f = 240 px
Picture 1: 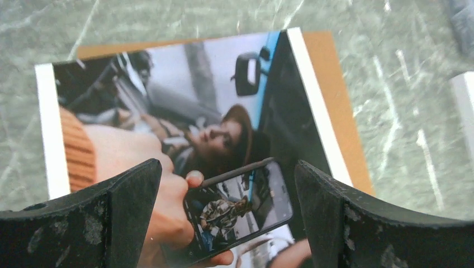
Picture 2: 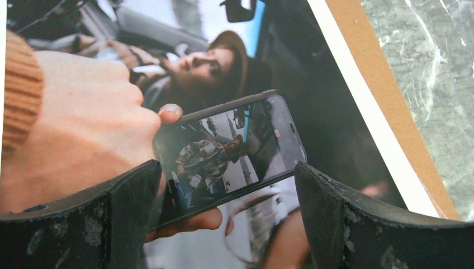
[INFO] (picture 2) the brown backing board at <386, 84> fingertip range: 165 mm
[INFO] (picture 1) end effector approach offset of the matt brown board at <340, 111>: 127 mm
